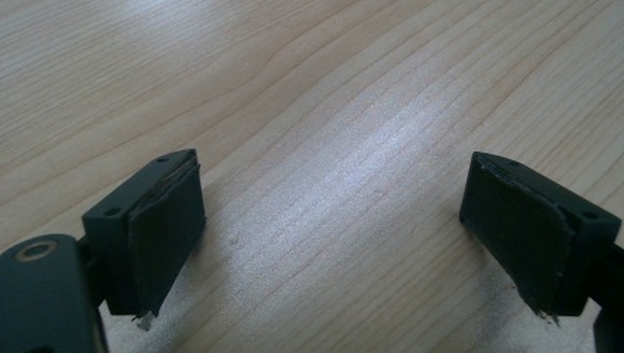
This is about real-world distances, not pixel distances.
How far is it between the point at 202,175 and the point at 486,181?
0.279 ft

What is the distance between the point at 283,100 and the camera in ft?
0.397

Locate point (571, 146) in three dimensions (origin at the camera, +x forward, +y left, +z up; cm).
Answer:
(11.6, -9.5, 1.1)

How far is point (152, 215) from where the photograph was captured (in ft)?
0.222

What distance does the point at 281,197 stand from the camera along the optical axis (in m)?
0.106

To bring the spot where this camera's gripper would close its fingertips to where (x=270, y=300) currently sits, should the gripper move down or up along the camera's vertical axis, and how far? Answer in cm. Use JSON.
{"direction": "down", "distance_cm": 3.4}

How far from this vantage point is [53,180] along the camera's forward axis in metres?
0.106

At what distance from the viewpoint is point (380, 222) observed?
10.3cm

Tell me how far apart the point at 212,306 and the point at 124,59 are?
103 mm

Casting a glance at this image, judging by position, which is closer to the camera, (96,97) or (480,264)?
(480,264)

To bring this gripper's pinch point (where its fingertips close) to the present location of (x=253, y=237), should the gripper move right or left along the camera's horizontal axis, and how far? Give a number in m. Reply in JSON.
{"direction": "left", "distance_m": 0.028}

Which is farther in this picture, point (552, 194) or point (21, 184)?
point (21, 184)

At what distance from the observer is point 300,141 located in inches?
4.49

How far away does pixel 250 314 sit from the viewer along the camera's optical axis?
9.1 cm

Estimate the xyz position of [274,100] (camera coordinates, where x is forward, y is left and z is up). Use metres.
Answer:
(0.121, 0.014, 0.029)

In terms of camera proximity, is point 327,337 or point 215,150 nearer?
point 327,337

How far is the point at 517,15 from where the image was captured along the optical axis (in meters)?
0.143

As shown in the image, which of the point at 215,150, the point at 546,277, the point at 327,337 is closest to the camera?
the point at 546,277

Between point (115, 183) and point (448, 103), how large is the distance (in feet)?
0.403

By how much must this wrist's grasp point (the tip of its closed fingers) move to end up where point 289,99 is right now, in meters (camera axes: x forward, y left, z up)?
(0.010, 0.019, 0.031)

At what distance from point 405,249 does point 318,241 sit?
0.027 meters

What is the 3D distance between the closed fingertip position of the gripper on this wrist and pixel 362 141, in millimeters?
17

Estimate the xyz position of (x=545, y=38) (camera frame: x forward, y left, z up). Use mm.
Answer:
(137, -101, 60)

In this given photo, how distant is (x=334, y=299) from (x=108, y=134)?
97 mm

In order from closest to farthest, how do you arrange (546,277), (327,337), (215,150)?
(546,277)
(327,337)
(215,150)

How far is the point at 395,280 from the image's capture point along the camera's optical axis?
0.096 m

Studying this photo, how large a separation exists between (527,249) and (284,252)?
63 mm
